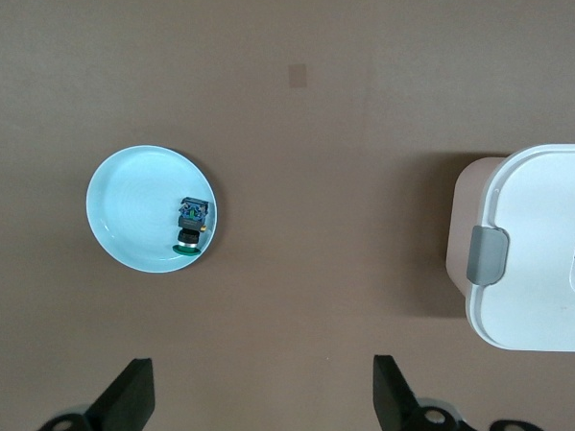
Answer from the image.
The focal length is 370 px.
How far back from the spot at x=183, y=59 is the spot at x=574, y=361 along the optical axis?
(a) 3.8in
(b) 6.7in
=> a
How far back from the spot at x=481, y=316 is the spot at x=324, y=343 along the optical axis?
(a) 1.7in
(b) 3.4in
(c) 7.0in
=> c
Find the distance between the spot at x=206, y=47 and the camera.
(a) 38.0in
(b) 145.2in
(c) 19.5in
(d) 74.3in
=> c
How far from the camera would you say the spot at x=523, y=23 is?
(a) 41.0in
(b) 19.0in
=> b
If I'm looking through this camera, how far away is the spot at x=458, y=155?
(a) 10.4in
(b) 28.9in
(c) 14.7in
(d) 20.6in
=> d
